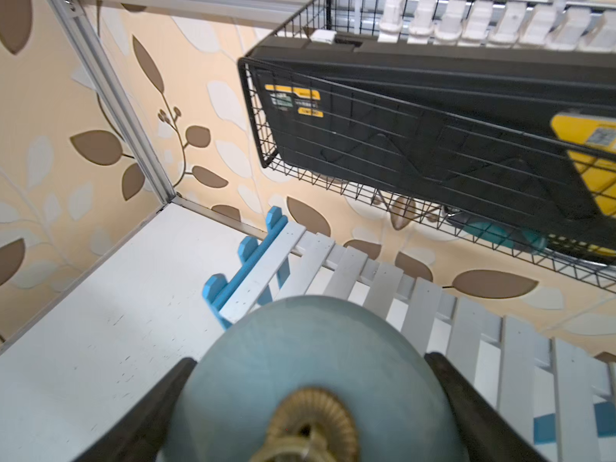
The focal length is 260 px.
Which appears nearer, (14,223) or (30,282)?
(14,223)

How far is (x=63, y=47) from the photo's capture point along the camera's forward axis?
1.448 feet

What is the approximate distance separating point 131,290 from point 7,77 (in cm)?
37.3

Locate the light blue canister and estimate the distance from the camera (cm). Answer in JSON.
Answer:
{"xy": [291, 328], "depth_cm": 7.3}

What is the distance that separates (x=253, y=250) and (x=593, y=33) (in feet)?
0.759

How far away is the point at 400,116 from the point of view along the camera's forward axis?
0.141 metres

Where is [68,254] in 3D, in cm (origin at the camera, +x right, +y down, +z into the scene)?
(-51.8, 4.6, 55.8)

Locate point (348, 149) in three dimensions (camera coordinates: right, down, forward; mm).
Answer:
(28, -52, 177)

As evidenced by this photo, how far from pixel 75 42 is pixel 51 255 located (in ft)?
1.251

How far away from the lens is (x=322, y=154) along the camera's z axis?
193 mm

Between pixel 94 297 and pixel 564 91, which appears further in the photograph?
pixel 94 297

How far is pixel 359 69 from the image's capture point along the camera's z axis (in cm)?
13.3

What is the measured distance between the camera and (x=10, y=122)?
41.5cm

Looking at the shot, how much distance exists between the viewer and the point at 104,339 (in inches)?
18.31

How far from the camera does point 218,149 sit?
0.494 m

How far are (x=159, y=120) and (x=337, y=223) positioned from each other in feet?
1.353

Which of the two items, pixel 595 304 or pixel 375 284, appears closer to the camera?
pixel 375 284

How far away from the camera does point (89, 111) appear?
50.7cm
